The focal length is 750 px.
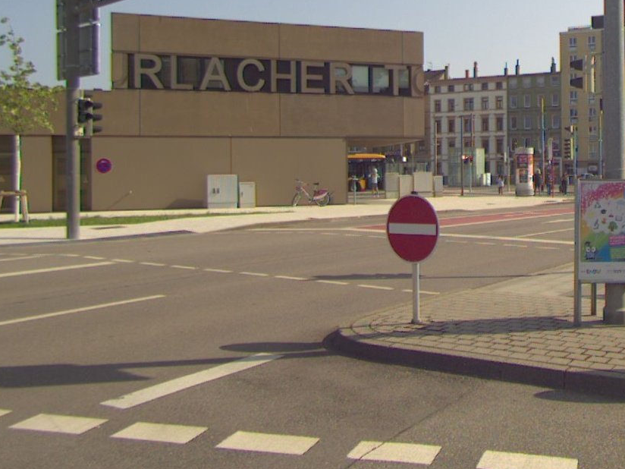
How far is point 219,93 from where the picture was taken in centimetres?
3203

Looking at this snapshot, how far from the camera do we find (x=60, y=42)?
60.7 ft

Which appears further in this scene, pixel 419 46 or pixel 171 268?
pixel 419 46

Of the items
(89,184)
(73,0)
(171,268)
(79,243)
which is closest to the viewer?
(171,268)

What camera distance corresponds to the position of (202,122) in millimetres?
32029

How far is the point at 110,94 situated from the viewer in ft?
103

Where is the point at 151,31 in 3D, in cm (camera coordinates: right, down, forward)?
(-627, -783, 3140)

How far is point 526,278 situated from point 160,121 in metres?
24.3

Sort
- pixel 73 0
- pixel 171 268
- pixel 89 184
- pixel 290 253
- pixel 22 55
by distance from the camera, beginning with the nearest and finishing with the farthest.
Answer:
pixel 171 268
pixel 290 253
pixel 73 0
pixel 22 55
pixel 89 184

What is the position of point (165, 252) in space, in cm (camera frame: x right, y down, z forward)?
(-233, 25, 1325)

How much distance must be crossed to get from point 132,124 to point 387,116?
412 inches

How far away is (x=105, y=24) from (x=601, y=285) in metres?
28.3

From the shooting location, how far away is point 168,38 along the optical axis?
3154 cm

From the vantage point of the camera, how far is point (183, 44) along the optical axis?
31.6 meters

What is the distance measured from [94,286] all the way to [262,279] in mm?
1934

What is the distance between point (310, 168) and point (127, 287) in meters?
23.6

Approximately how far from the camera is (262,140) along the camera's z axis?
107 feet

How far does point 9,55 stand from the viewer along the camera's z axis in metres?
23.8

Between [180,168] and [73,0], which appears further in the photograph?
[180,168]

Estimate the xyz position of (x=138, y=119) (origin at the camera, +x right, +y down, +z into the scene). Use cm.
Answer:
(-669, -445, 3162)

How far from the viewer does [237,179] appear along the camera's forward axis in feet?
105

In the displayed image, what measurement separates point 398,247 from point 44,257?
298 inches

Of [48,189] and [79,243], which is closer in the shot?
[79,243]
